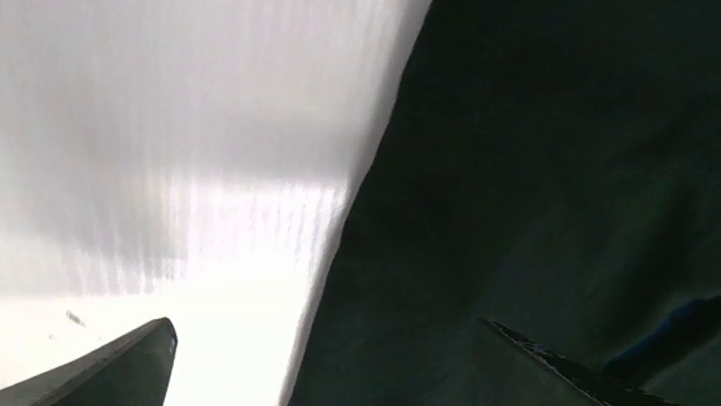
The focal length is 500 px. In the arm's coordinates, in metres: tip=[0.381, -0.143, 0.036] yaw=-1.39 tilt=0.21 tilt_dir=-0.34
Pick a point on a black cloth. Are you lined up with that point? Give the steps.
Black cloth: at (550, 193)
Where the gripper would land: (310, 289)
Offset right in the picture ≈ 0.066 m
Offset up in the picture ≈ 0.038 m
Picture right, in the arm's axes = (cos(yaw), sin(yaw)) = (cos(-1.39), sin(-1.39)) = (0.180, -0.984)
Picture up, in the arm's axes = (-sin(yaw), cos(yaw)) = (0.984, 0.180)
Move = offset right × picture right + offset up × picture up = 0.066 × (0.180, -0.984) + 0.038 × (0.984, 0.180) = (0.049, -0.058) m
New position = tip + move = (0.381, -0.143) + (0.049, -0.058) = (0.430, -0.201) m
Length of the move = √(0.049² + (-0.058)²) = 0.076 m
Lined up (within 0.02 m)? 0.076 ≥ 0.02, so no
